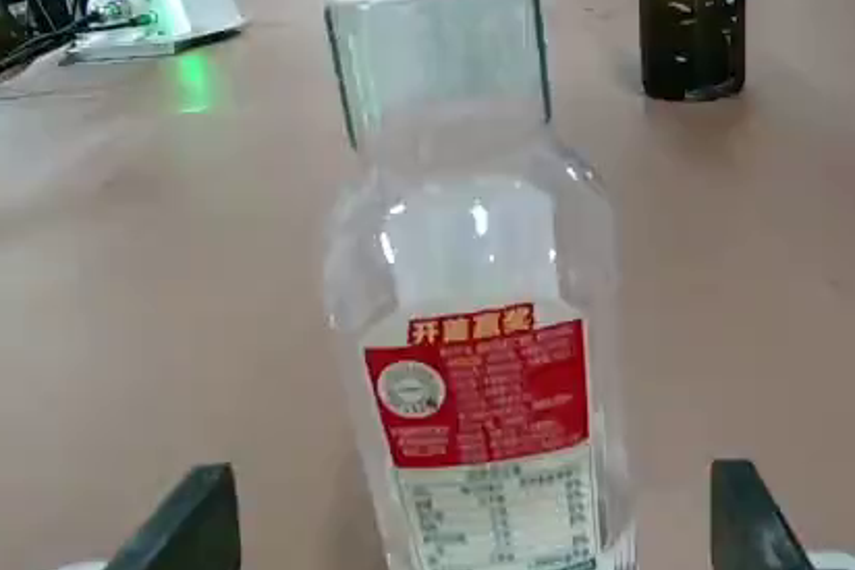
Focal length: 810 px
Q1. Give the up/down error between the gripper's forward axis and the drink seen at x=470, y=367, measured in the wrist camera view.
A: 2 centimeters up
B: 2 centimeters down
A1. A

